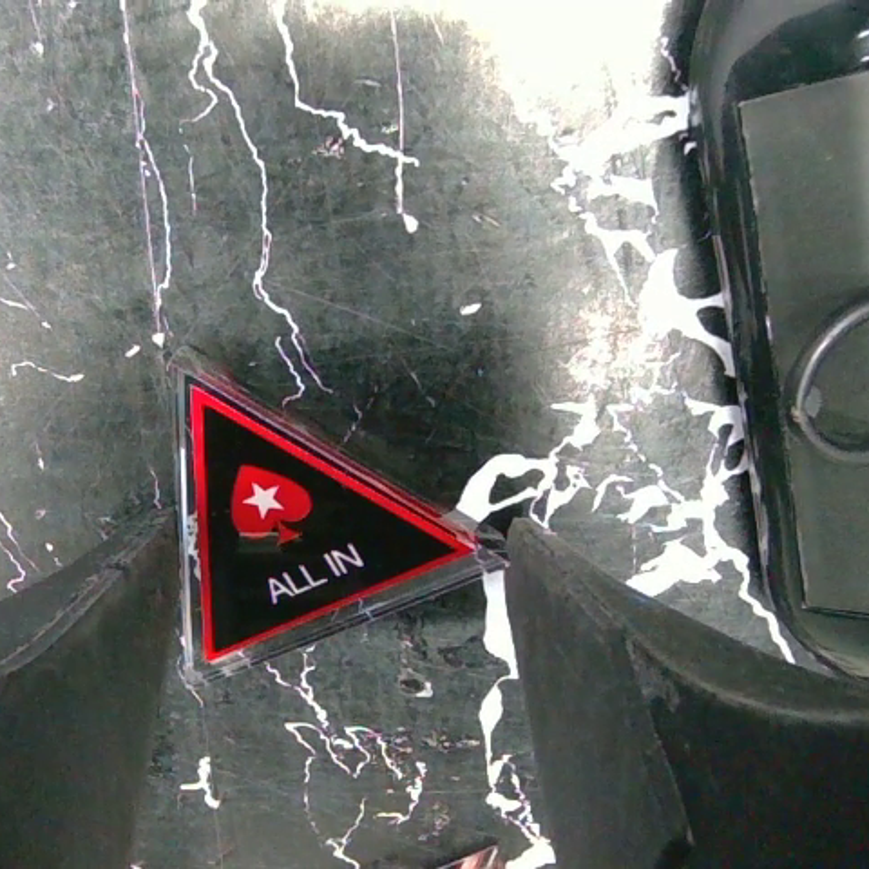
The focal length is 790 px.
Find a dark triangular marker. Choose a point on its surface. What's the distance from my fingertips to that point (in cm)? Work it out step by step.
Where the fingertips would meet: pixel (340, 535), depth ≈ 14.9 cm
Dark triangular marker: pixel (321, 547), depth ≈ 14.7 cm
Ahead = object depth - fingertip depth = 14.7 - 14.9 = -0.2 cm
Right of the fingertips ≈ -0.4 cm
Down from the fingertips ≈ 0.2 cm
Total distance = √(ahead² + right² + down²) = √((-0.2)² + (-0.4)² + 0.2²) = 0.5 cm
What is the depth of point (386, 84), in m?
0.120
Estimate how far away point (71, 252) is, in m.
0.132
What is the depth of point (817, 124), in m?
0.102
